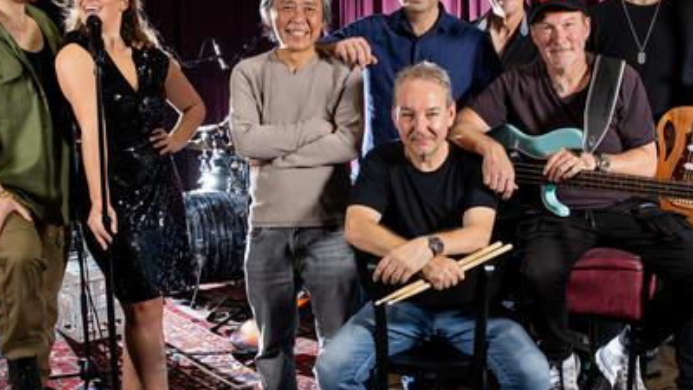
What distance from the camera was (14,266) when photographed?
252 cm

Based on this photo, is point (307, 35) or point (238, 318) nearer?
point (307, 35)

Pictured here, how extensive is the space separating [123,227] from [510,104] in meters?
1.38

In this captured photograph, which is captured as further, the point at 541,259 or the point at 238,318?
the point at 238,318

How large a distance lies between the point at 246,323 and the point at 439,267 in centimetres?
206

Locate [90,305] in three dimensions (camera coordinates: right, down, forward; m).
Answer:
(-1.37, 0.60, 4.48)

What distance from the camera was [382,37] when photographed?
121 inches

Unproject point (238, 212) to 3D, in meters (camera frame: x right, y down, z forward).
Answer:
(-0.70, 0.11, 5.34)

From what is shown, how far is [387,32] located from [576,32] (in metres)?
0.70

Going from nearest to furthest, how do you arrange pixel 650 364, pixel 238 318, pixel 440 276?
1. pixel 440 276
2. pixel 650 364
3. pixel 238 318

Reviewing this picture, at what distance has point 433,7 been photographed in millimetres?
3021

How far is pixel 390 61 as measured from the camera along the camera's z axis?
3.04 m

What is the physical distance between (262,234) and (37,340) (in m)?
0.79

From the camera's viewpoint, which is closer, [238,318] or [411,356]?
[411,356]

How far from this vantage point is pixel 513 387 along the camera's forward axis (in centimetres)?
253

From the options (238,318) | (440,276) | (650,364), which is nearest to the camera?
(440,276)

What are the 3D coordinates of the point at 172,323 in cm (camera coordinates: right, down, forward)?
(-100, 74, 480)

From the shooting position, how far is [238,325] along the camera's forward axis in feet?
15.4

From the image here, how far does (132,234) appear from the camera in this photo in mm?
2660

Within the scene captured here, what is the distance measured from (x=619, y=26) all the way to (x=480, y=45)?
2.09ft

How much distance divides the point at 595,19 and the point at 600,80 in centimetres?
66

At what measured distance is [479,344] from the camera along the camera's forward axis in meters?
2.40

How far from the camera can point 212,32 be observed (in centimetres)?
767
